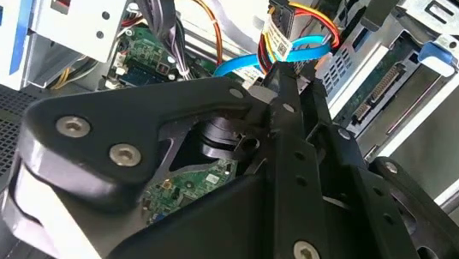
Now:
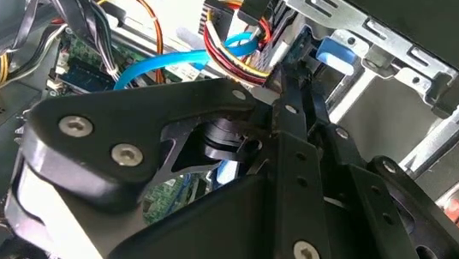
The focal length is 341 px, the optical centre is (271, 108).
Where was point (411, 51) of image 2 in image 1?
out of view
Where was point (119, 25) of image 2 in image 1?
hidden
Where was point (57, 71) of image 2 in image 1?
[117, 72]
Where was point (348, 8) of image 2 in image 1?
out of view
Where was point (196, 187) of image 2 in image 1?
hidden
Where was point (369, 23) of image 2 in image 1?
out of view
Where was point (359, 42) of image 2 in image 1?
out of view
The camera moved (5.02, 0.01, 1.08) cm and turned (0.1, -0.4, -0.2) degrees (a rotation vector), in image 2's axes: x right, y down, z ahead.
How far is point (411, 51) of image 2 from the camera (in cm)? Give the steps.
Same point in image 1: out of view, so can't triangulate
Depth by eye ≈ 13.4 cm
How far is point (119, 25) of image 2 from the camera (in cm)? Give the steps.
Same point in image 1: hidden, so can't triangulate
Depth by eye ≈ 30.0 cm
